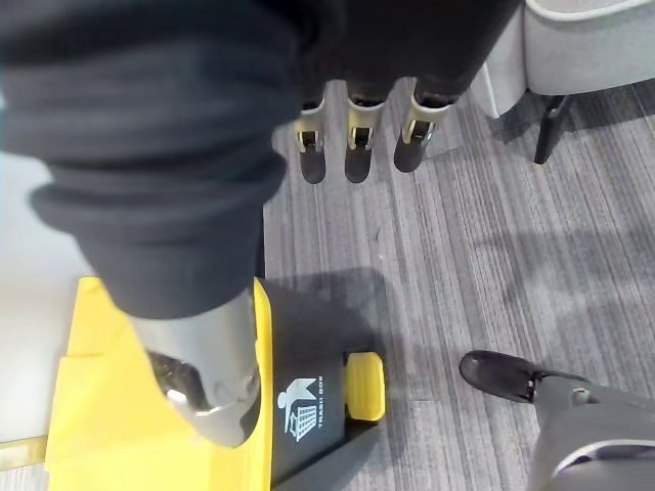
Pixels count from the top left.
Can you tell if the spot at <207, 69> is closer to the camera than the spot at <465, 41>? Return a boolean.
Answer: True
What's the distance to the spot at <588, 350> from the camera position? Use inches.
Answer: 19.6 inches
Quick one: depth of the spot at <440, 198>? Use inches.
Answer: 26.5 inches
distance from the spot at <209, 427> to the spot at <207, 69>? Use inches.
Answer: 3.6 inches
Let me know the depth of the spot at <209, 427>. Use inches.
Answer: 3.5 inches
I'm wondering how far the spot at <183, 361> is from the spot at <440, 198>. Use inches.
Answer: 27.1 inches
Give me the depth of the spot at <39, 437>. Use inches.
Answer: 15.4 inches
